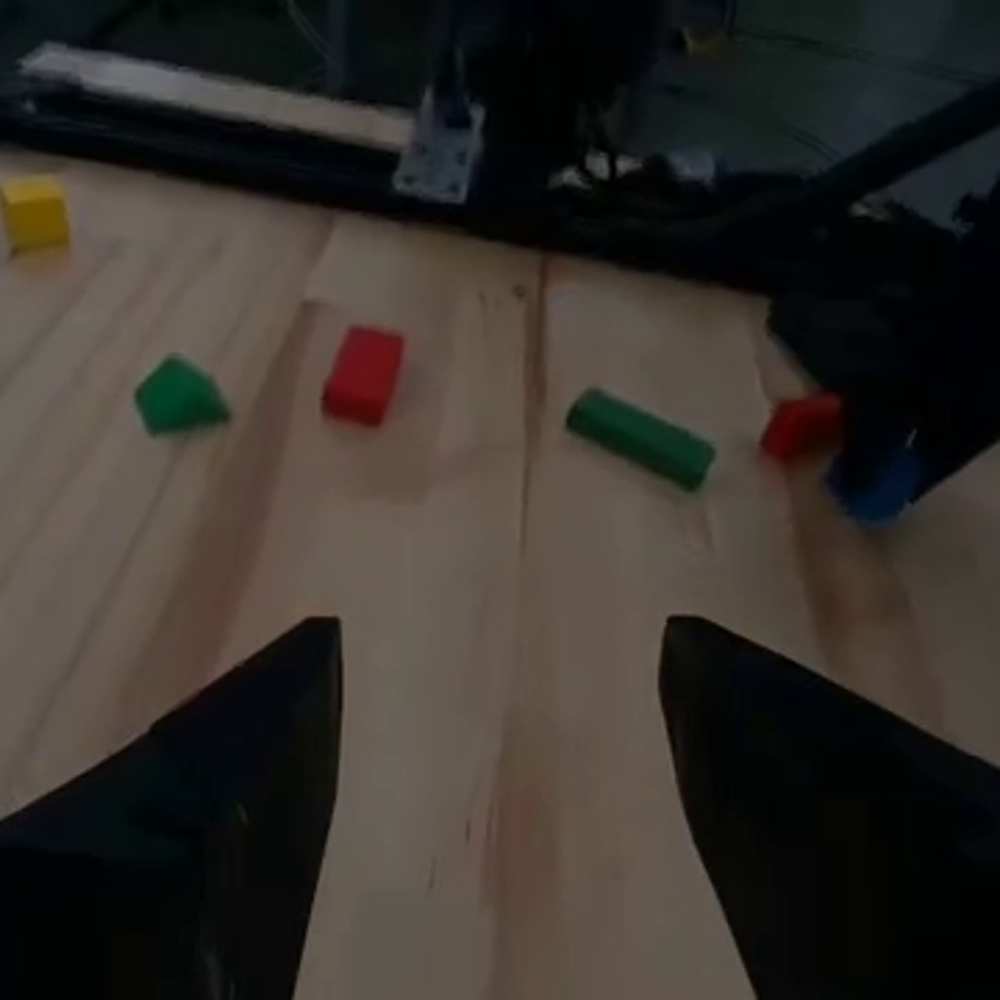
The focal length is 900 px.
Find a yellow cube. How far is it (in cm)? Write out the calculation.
Position in the image: (37, 220)
Edges: (30, 179), (39, 245)
Size in the image = √((39 − 30)² + (245 − 179)²) = 67 px
Actual size ≈ 3.7 cm
Depth = focal length × actual size / size in the image = 900 × 3.7 / 67 = 49.7 cm
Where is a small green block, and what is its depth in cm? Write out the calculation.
Position in the image: (609, 420)
Edges: (576, 404), (708, 470)
Size in the image = √((708 − 576)² + (470 − 404)²) = 148 px
Actual size ≈ 7.4 cm
Depth = focal length × actual size / size in the image = 900 × 7.4 / 148 = 45.0 cm
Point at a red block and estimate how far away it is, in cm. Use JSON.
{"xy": [370, 359], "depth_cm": 46.7}
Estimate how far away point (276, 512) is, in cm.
40.1
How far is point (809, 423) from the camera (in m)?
0.476
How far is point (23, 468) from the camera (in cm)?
39.7
